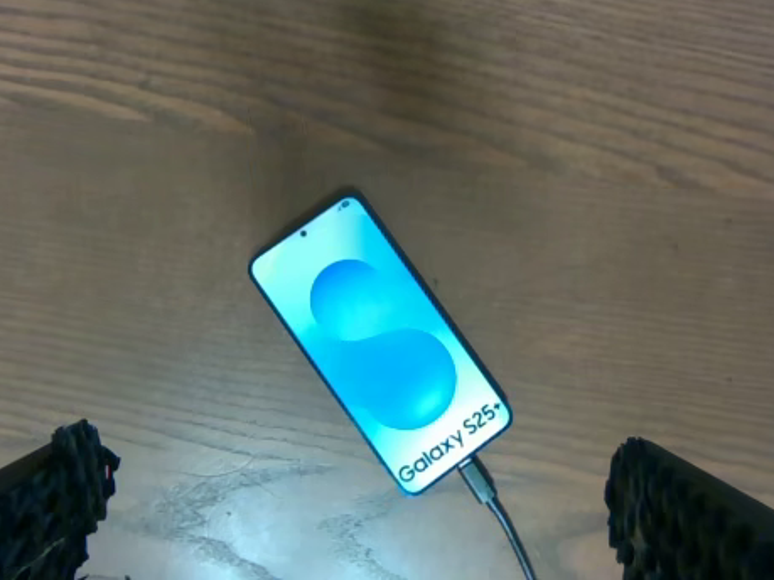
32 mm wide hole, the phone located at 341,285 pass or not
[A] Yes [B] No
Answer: B
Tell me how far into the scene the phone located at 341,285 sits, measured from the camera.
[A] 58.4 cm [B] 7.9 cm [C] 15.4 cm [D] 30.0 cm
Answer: D
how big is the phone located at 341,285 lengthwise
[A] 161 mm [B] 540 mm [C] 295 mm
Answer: A
